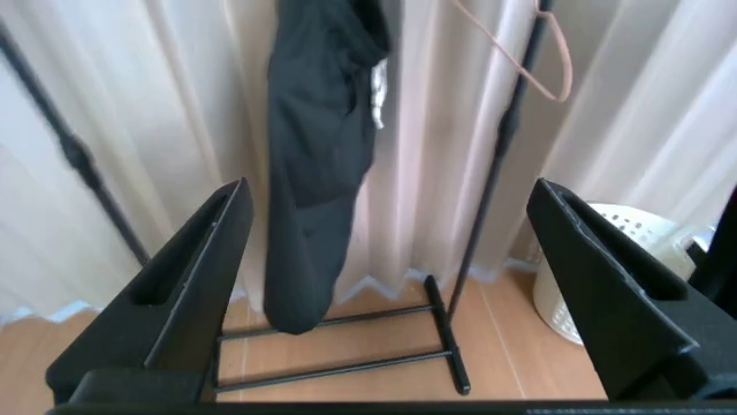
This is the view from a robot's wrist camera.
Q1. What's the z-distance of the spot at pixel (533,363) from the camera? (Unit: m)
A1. Approx. 1.200 m

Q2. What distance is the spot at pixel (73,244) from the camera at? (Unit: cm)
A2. Approx. 107.3 cm

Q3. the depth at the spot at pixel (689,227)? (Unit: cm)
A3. Approx. 110.8 cm

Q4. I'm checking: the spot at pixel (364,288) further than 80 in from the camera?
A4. Nope

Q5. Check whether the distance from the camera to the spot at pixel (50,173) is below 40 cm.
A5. Nope

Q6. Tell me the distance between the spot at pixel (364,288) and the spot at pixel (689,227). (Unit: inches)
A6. Approx. 41.0 in

